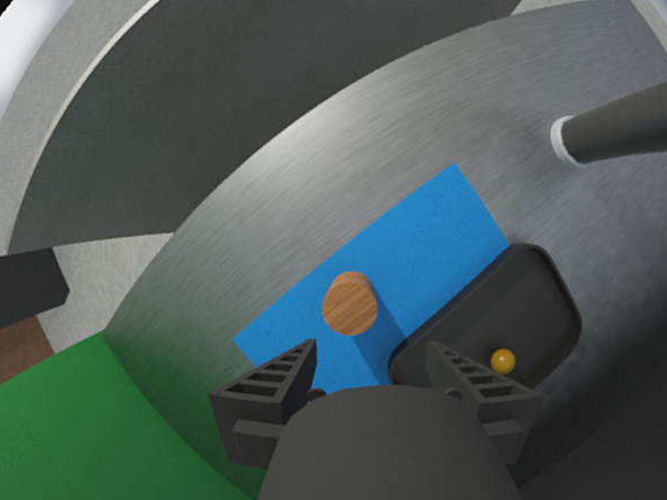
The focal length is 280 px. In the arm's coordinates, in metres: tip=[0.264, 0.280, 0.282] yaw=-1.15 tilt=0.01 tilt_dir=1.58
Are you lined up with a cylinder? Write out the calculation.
Cylinder: pixel (350, 304)
Spot straight below the gripper: (366, 273)
Error right in the image ≈ -0.018 m
Error up in the image ≈ -0.023 m
Image right, in the arm's axes = (cos(yaw), sin(yaw)) = (cos(-1.15), sin(-1.15)) = (0.408, -0.913)
Image up, in the arm's axes = (-sin(yaw), cos(yaw)) = (0.913, 0.408)
Move = error right * image right + error up * image up = -0.018 * (0.408, -0.913) + (-0.023) * (0.913, 0.408) = (-0.028, 0.007) m
Goal = tip + move = (0.264, 0.280) + (-0.028, 0.007) = (0.236, 0.287) m
Length of the move = sqrt((-0.028)^2 + 0.007^2) = 0.029 m
Lined up (within 0.02 m)? 0.029 >= 0.02, so no
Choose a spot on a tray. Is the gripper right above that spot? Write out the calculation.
Tray: pixel (499, 320)
Spot straight below the gripper: (366, 273)
Error right in the image ≈ 0.210 m
Error up in the image ≈ -0.065 m
Image right, in the arm's axes = (cos(yaw), sin(yaw)) = (cos(-1.15), sin(-1.15)) = (0.408, -0.913)
Image up, in the arm's axes = (-sin(yaw), cos(yaw)) = (0.913, 0.408)
Move = error right * image right + error up * image up = 0.210 * (0.408, -0.913) + (-0.065) * (0.913, 0.408) = (0.026, -0.218) m
Goal = tip + move = (0.264, 0.280) + (0.026, -0.218) = (0.290, 0.062) m
Length of the move = sqrt(0.026^2 + (-0.218)^2) = 0.220 m
Lined up (within 0.02 m)? 0.220 >= 0.02, so no
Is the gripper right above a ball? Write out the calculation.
Ball: pixel (503, 361)
Spot straight below the gripper: (366, 273)
Error right in the image ≈ 0.209 m
Error up in the image ≈ -0.119 m
Image right, in the arm's axes = (cos(yaw), sin(yaw)) = (cos(-1.15), sin(-1.15)) = (0.408, -0.913)
Image up, in the arm's axes = (-sin(yaw), cos(yaw)) = (0.913, 0.408)
Move = error right * image right + error up * image up = 0.209 * (0.408, -0.913) + (-0.119) * (0.913, 0.408) = (-0.023, -0.239) m
Goal = tip + move = (0.264, 0.280) + (-0.023, -0.239) = (0.241, 0.041) m
Length of the move = sqrt((-0.023)^2 + (-0.239)^2) = 0.240 m
Lined up (within 0.02 m)? 0.240 >= 0.02, so no
